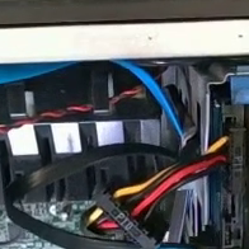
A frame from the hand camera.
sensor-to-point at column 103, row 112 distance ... 23 cm
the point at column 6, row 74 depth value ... 17 cm
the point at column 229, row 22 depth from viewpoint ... 16 cm
